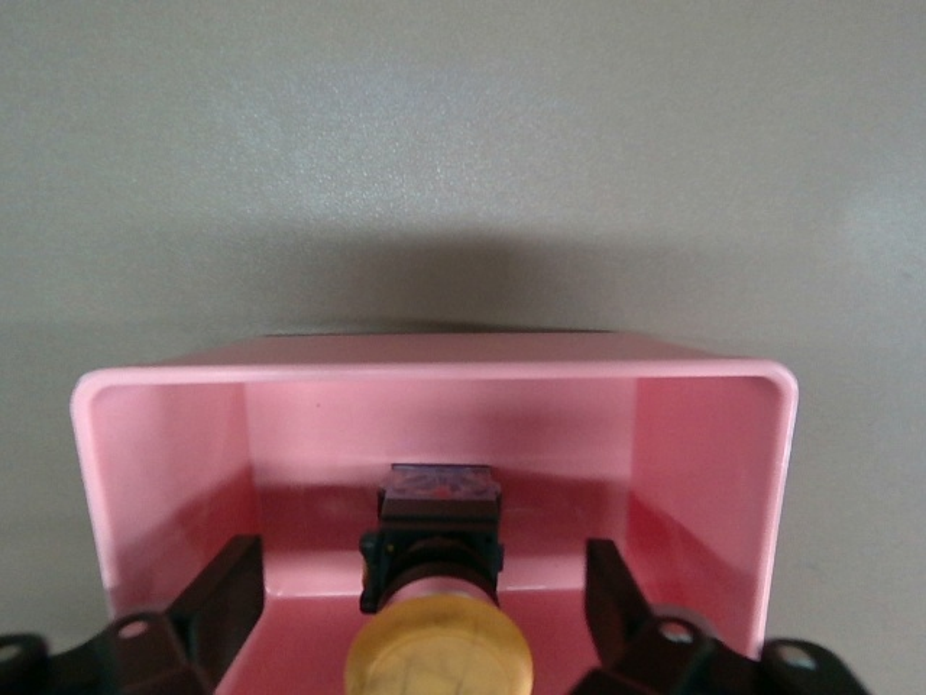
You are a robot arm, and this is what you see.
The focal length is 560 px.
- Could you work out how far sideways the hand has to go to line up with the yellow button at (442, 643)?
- 0.006m right
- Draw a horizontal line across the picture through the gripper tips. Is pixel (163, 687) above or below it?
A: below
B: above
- A
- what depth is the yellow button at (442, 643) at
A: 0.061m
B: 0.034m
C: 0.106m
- C
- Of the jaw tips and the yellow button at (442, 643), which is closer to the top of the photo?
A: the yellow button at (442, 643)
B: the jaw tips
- B
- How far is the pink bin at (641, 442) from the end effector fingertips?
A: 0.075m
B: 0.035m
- A
